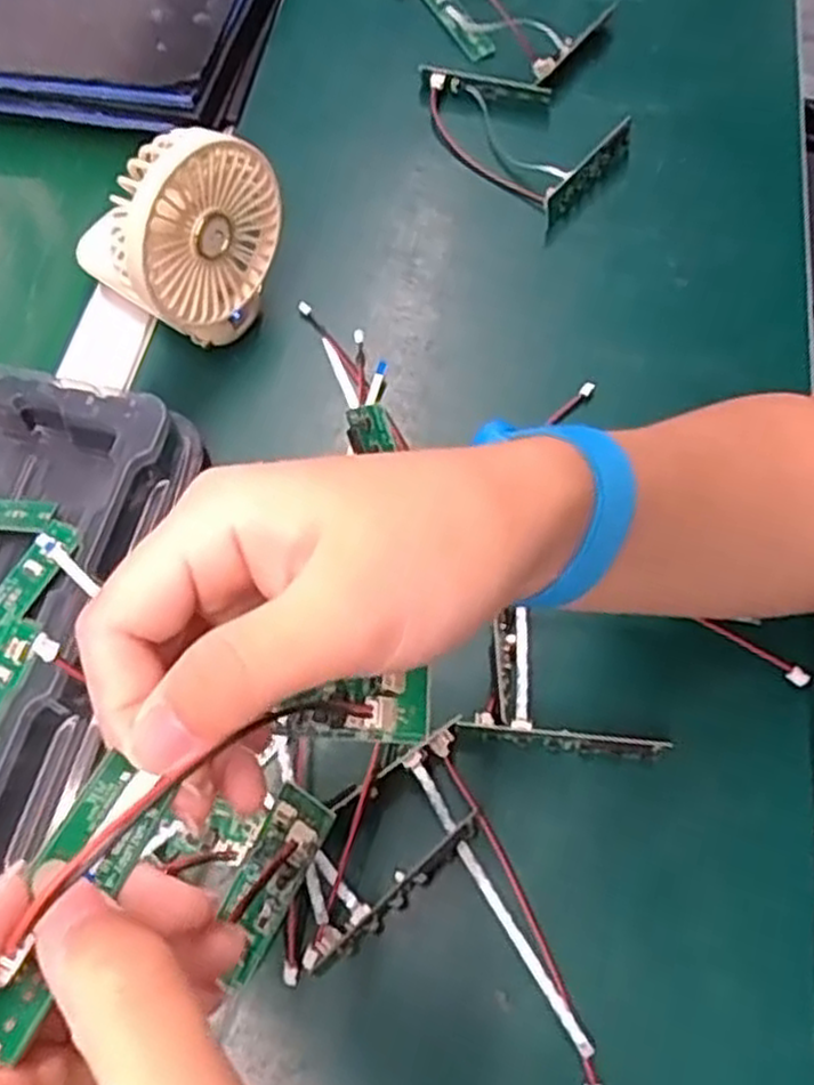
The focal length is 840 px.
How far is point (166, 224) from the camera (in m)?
0.389
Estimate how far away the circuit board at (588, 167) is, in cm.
48.8
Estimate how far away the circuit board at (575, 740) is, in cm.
33.6
